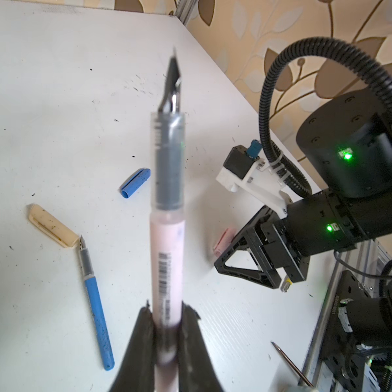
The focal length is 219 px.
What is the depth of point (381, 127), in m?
0.144
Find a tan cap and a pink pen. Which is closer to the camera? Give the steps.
Tan cap: pixel (53, 225), depth ≈ 23.3 cm
Pink pen: pixel (166, 259), depth ≈ 7.0 cm
Comparison: 7.0 < 23.3
Closer to the camera: pink pen
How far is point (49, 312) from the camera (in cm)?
20.7
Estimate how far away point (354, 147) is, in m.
0.149
